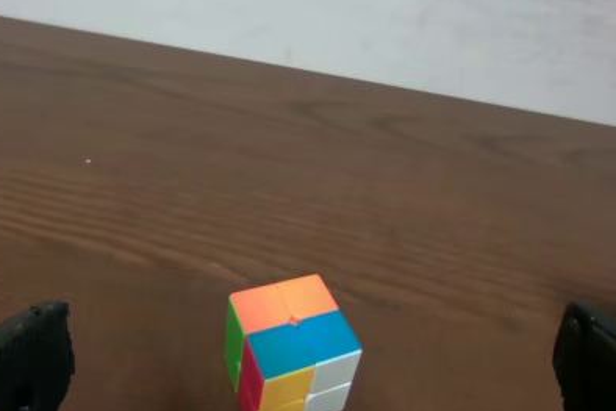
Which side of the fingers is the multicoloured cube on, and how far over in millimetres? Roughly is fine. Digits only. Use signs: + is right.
-5
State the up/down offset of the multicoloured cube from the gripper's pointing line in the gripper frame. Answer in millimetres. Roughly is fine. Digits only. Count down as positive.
107
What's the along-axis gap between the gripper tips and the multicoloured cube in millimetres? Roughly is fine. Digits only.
91
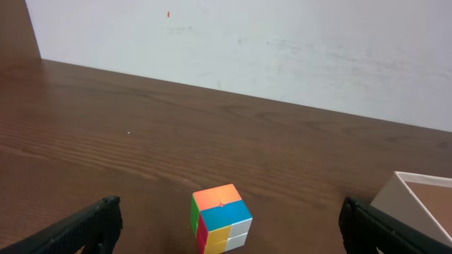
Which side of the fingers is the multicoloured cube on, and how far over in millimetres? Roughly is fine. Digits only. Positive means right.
-5
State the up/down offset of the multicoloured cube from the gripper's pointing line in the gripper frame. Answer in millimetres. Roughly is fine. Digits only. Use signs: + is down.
106
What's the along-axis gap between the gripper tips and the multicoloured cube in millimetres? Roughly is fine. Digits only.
91
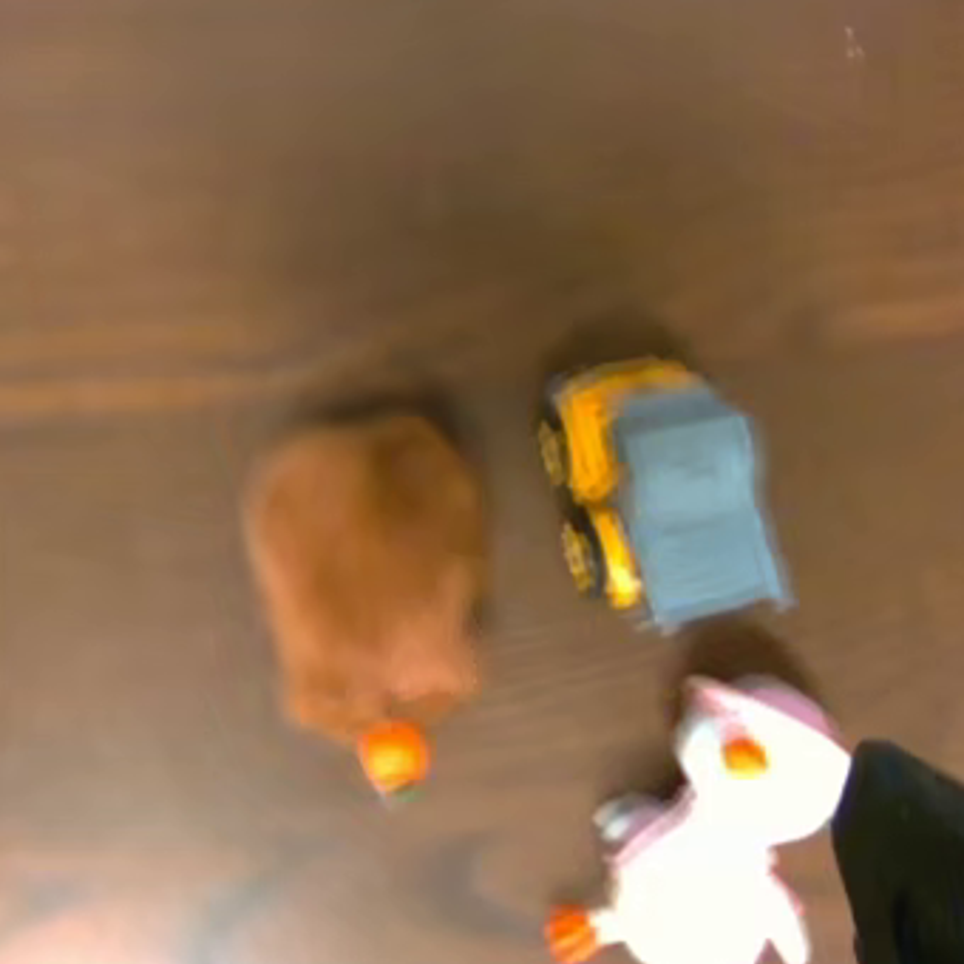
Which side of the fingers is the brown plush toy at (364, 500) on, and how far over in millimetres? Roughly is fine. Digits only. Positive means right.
-7
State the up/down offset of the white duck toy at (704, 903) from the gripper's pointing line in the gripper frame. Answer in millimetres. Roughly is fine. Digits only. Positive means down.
195
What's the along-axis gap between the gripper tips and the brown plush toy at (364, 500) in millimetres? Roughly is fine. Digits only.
191
